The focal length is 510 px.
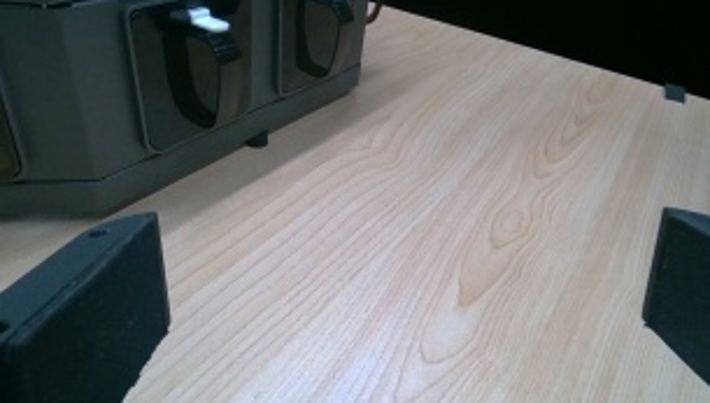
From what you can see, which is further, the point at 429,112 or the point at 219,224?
the point at 429,112

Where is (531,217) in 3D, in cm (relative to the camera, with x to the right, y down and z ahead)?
(11.6, 1.1, 33.4)

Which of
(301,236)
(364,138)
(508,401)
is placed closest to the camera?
(508,401)

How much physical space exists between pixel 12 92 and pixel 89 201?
0.070 meters

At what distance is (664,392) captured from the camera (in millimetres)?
230

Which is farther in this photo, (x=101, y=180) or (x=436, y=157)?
(x=436, y=157)

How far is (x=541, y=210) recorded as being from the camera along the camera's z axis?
13.51 inches

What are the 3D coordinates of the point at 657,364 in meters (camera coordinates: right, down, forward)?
(0.146, 0.079, 0.244)

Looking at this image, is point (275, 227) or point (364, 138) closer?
point (275, 227)

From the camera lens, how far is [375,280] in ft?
0.903

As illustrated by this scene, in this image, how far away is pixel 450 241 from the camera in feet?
1.001

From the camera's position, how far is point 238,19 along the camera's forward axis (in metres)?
0.317

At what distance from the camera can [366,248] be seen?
0.294 m

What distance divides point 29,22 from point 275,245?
0.161 meters

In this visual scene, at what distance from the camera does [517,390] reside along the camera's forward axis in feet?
0.734

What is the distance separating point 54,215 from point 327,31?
8.73 inches

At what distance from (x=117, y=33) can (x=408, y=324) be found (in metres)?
0.209

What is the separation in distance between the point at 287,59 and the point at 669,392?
0.310m

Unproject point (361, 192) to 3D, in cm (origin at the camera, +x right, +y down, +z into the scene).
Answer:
(0.4, -0.6, 33.7)

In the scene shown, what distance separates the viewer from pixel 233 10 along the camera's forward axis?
1.021 ft

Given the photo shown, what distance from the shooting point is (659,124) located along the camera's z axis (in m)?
0.503

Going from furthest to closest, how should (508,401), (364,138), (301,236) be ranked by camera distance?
(364,138)
(301,236)
(508,401)

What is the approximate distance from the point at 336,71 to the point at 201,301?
23.2cm
